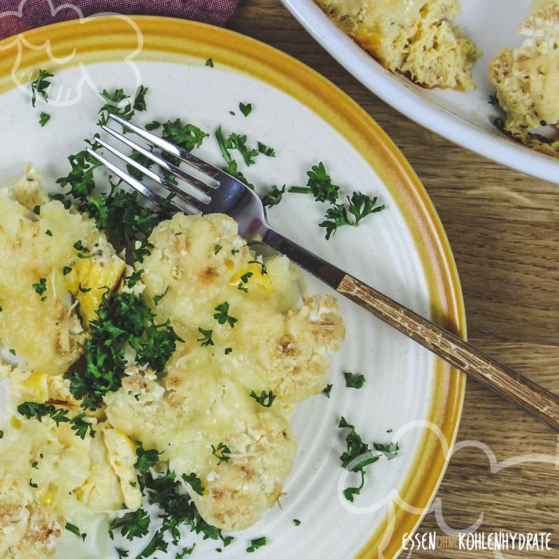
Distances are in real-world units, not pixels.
direct distance the spot at pixel (409, 444)–the spot at pixel (52, 140): 185 mm
camera depth of the metal fork neck seen at (305, 258): 370 mm
the metal fork tines seen at (193, 186) to the cauliflower floret seen at (248, 474) straight line: 113 mm
